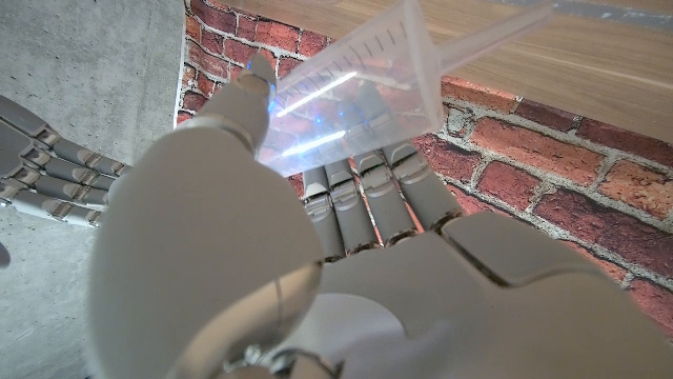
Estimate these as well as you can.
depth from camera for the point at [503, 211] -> 419 millimeters
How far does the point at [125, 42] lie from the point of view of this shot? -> 688 millimeters
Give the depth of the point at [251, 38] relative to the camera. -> 758 millimeters
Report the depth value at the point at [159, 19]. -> 728 millimeters
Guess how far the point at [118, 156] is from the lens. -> 795 millimeters
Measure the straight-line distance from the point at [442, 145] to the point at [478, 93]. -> 114 millimeters
